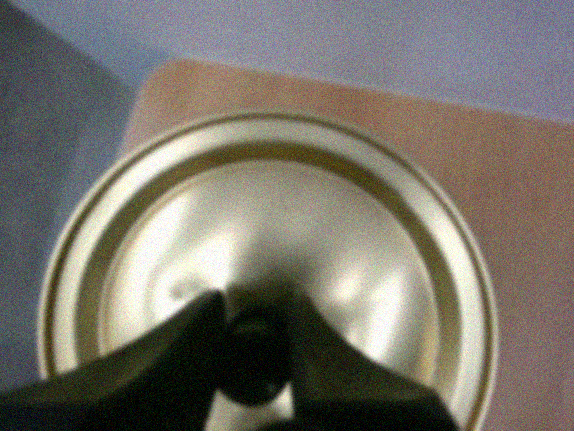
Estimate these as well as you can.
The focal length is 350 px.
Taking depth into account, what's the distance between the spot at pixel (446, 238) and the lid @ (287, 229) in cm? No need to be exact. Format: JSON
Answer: {"result_cm": 6}
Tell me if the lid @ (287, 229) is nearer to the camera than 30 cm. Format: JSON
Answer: {"result": true}
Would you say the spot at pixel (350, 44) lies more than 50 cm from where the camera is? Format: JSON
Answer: {"result": false}
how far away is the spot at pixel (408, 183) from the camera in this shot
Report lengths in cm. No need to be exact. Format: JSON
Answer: {"result_cm": 14}
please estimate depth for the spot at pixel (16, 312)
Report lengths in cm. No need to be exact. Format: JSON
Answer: {"result_cm": 121}
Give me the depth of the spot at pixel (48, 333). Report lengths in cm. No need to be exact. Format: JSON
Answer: {"result_cm": 14}
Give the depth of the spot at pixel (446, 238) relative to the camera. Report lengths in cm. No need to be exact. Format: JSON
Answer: {"result_cm": 14}
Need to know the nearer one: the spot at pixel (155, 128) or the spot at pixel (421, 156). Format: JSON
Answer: {"result": "spot at pixel (421, 156)"}
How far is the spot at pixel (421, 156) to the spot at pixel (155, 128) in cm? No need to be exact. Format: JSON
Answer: {"result_cm": 25}
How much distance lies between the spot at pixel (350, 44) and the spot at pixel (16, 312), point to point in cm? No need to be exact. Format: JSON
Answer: {"result_cm": 147}
